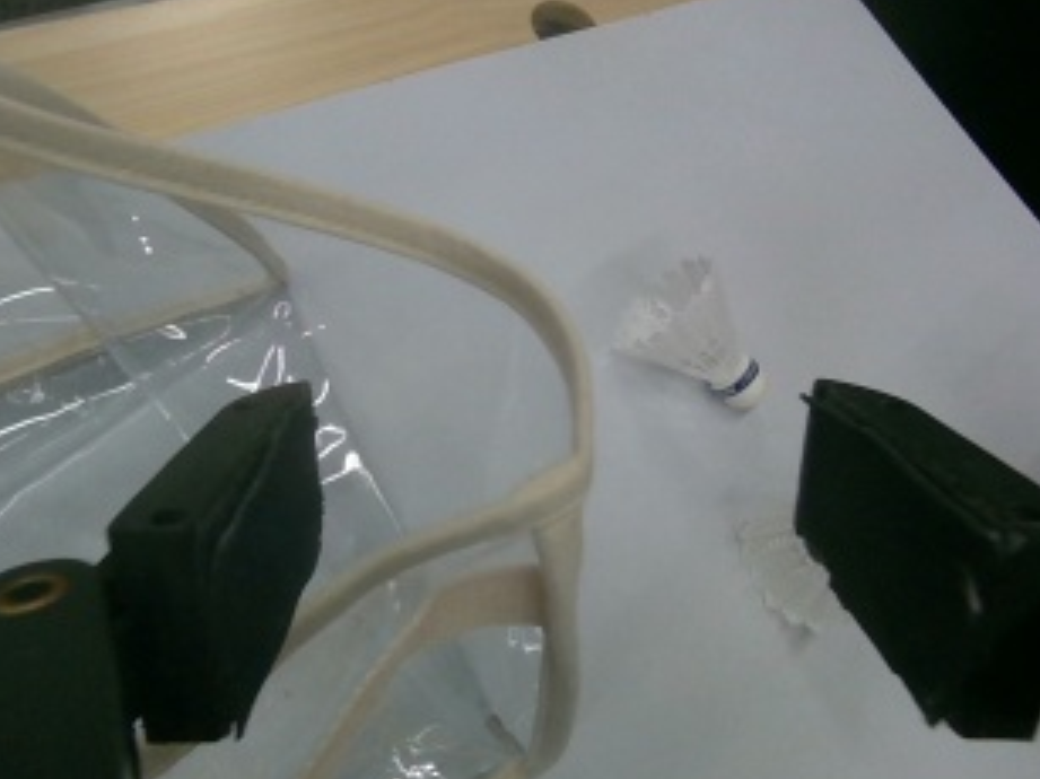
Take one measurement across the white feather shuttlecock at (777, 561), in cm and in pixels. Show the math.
Real span ≈ 6.3 cm
Endpoints: (748, 522), (824, 626)
Apparent span = √((824 - 748)² + (626 - 522)²) = 129 px
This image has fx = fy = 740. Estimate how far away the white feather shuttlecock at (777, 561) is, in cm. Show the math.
Depth = focal length × real span / apparent span = 740 × 6.3 / 129 = 36.1 cm
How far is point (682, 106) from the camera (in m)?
0.47
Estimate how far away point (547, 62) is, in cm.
44.8
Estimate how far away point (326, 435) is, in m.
0.33
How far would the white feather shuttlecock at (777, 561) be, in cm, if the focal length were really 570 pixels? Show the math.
Depth = focal length × real span / apparent span = 570 × 6.3 / 129 = 27.8 cm
